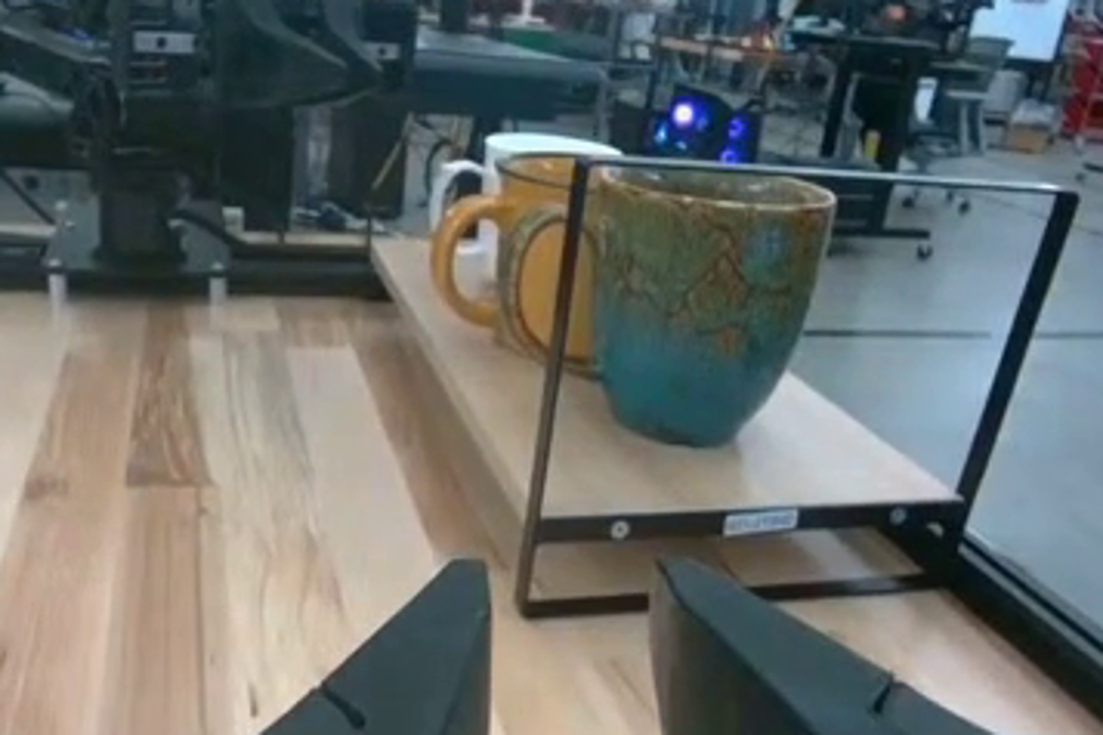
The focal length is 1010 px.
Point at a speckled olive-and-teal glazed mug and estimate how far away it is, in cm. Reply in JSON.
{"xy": [705, 236], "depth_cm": 40.4}
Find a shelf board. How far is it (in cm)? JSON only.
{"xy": [811, 461], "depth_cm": 46.0}
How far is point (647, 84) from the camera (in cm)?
505.6
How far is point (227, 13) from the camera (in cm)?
53.4
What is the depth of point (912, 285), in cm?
443.6
